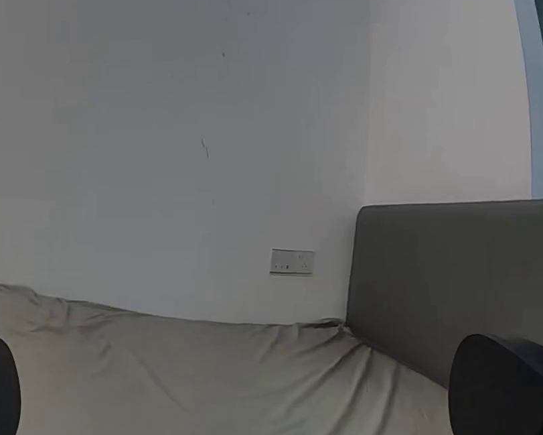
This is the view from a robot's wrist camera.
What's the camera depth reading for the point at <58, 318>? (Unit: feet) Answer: ~3.5ft.
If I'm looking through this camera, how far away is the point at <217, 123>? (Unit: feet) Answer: ~4.6ft.
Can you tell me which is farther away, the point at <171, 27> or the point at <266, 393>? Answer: The point at <171, 27>.
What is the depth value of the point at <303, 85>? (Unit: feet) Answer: ~4.9ft.
